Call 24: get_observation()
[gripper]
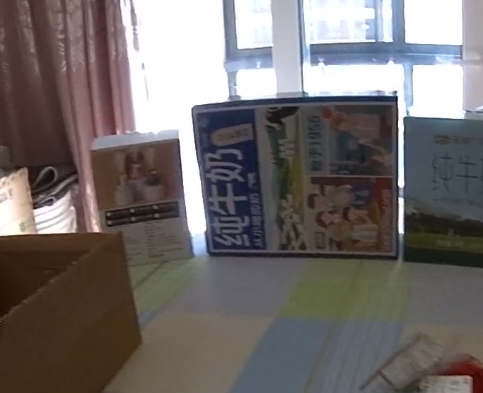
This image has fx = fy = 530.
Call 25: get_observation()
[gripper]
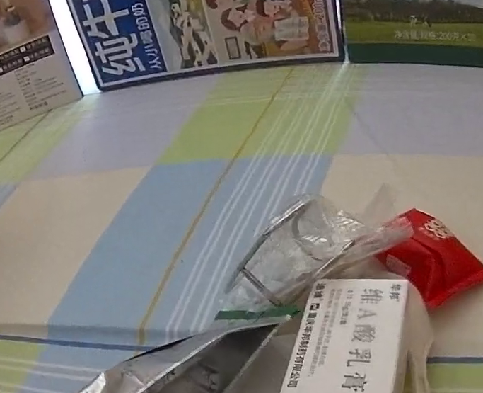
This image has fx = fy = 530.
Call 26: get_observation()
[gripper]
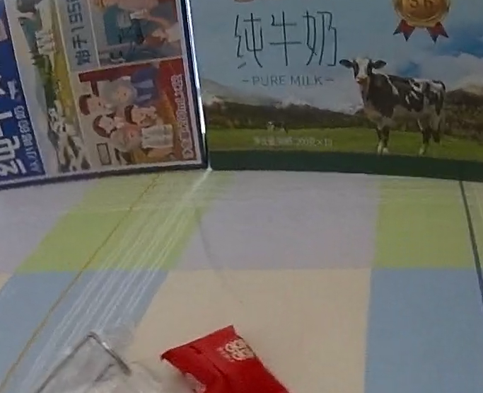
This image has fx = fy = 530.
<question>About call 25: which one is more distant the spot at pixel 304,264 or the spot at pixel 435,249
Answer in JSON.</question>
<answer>{"value": "spot at pixel 435,249"}</answer>
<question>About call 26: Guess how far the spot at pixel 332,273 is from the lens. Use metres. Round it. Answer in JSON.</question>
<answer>{"value_m": 0.4}</answer>
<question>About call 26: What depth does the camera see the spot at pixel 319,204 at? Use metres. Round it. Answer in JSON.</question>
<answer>{"value_m": 0.4}</answer>
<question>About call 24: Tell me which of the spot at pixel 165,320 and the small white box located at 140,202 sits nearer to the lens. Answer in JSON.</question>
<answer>{"value": "spot at pixel 165,320"}</answer>
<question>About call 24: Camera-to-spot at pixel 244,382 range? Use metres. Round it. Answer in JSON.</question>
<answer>{"value_m": 0.5}</answer>
